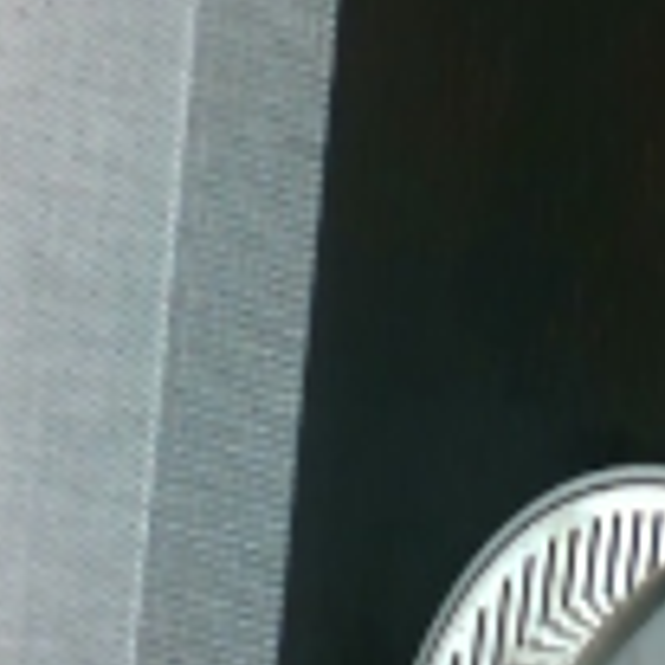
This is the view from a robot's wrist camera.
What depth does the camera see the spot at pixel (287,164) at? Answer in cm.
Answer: Approximately 47.6 cm
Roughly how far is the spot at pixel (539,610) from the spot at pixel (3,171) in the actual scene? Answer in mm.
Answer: Approximately 181 mm
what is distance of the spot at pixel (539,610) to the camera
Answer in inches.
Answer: Approximately 17.2 in
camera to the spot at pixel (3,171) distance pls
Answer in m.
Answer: Approximately 0.482 m
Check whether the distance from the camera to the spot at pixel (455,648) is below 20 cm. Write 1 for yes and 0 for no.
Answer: 0
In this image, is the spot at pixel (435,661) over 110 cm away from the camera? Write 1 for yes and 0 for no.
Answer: 0
